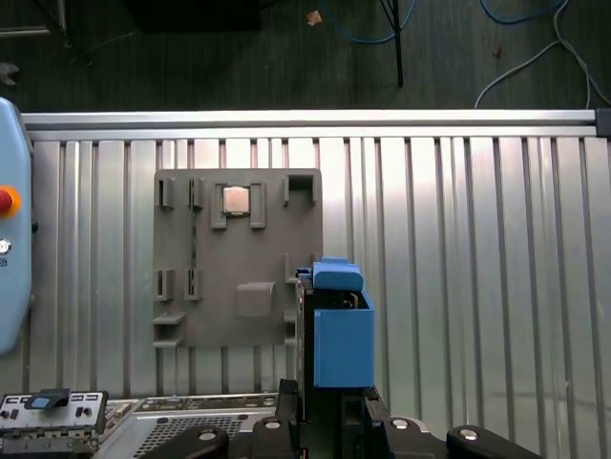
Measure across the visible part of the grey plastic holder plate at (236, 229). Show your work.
True span ≈ 21.4 cm
Edges: (238, 169), (238, 345)
Span in the image = 345 - 169 = 176 px
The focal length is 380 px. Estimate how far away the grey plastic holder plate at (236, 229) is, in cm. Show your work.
Depth = focal length · true span / span in the image = 380 · 21.4 / 176 = 46.2 cm
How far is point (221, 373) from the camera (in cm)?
45.6
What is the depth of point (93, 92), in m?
1.285
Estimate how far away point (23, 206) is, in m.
0.419
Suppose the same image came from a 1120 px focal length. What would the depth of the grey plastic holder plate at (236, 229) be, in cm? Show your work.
Depth = focal length · true span / span in the image = 1120 · 21.4 / 176 = 136.2 cm
